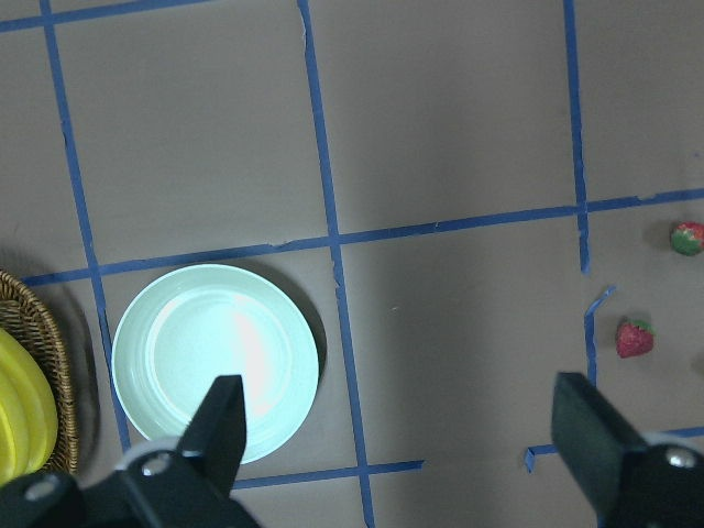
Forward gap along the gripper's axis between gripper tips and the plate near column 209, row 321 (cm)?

32.9 cm ahead.

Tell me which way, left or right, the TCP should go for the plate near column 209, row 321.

Left for the plate near column 209, row 321.

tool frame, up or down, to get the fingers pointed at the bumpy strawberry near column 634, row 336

It's down.

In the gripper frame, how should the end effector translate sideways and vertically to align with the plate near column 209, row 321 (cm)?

It's 16.7 cm to the left and 9.0 cm down in the gripper's frame.

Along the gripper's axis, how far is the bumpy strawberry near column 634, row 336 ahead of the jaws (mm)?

Something like 313 mm.

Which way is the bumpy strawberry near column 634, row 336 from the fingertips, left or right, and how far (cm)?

It's 23.7 cm to the right.

